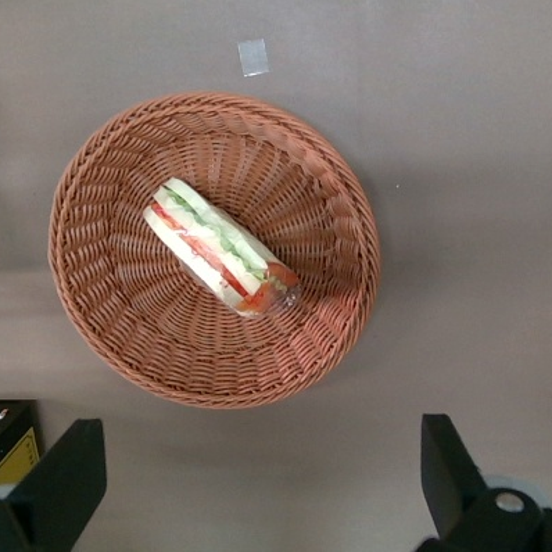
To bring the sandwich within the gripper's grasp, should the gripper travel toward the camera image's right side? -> No
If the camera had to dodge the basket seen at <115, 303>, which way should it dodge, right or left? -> Right
